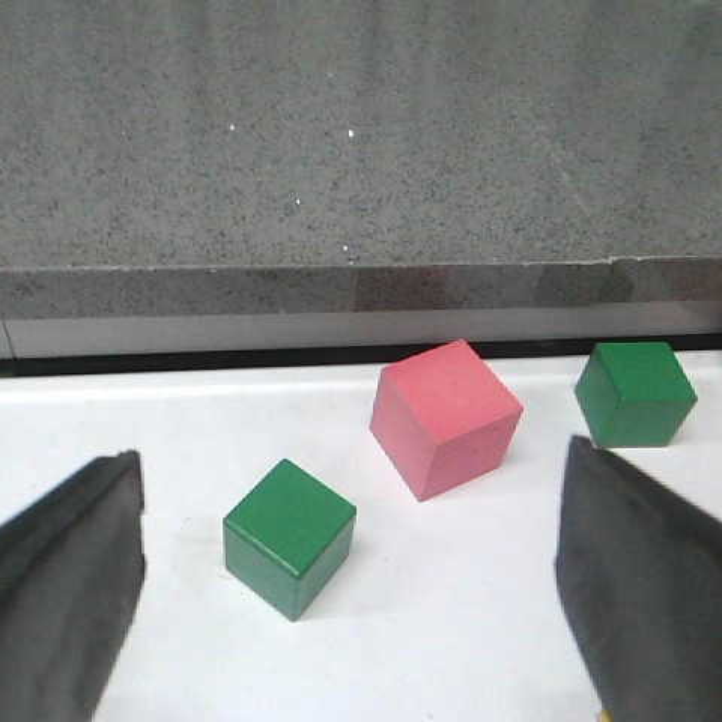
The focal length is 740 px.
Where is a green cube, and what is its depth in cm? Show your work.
Pixel: (286, 534)
Edge pixels: (248, 584), (326, 486)
Size in pixels = sqrt((326 - 248)^2 + (584 - 486)^2) = 125 px
Physical size ≈ 6.5 cm
Distance from the camera = focal length * physical size / size in pixels = 740 * 6.5 / 125 = 38.5 cm
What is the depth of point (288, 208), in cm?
47.1
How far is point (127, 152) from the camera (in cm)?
50.1
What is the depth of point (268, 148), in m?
0.521
